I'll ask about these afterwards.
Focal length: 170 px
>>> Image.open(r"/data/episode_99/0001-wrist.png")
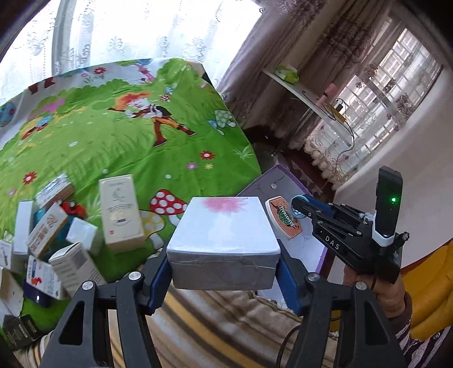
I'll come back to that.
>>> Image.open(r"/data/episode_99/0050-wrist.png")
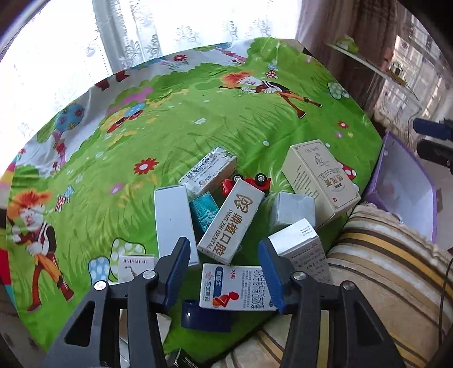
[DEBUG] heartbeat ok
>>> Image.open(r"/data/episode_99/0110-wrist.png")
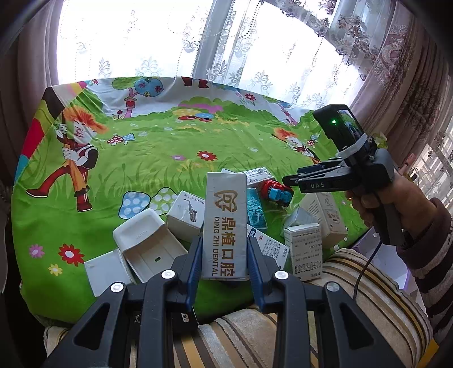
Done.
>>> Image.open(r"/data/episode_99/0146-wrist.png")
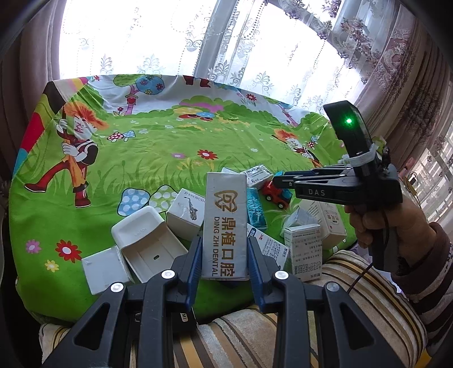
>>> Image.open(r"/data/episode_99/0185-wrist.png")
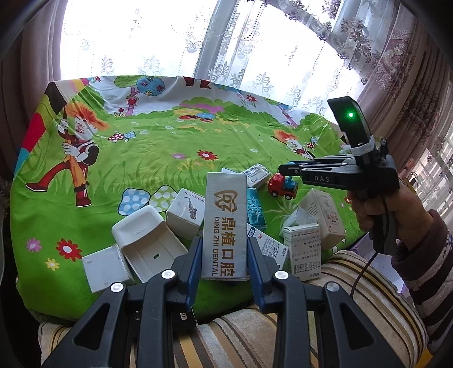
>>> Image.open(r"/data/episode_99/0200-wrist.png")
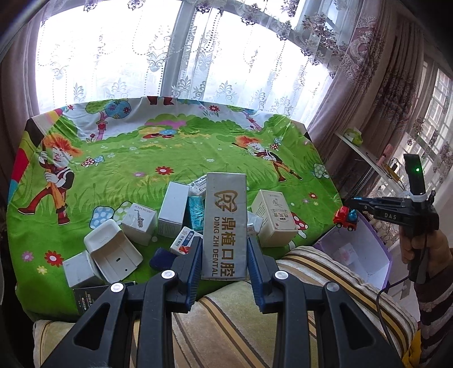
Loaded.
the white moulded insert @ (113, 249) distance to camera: 0.210 meters
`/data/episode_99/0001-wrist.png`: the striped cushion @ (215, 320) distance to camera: 0.139 meters
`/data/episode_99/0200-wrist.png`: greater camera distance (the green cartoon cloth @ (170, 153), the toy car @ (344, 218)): the green cartoon cloth
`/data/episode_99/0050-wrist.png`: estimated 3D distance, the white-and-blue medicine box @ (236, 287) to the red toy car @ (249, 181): 0.108 meters
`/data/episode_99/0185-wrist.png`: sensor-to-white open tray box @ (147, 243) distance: 0.184 meters
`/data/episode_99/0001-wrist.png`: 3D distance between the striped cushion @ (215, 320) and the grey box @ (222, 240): 0.105 meters
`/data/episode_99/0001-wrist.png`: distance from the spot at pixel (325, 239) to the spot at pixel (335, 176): 1.706 meters
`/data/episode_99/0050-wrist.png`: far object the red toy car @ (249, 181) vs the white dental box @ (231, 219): the red toy car
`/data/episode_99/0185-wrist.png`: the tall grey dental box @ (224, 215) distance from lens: 0.120 meters
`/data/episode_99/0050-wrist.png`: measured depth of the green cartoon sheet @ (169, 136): 0.279 meters
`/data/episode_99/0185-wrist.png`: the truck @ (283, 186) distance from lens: 0.283 meters
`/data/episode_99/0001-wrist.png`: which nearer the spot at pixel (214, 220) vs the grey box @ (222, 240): the grey box @ (222, 240)
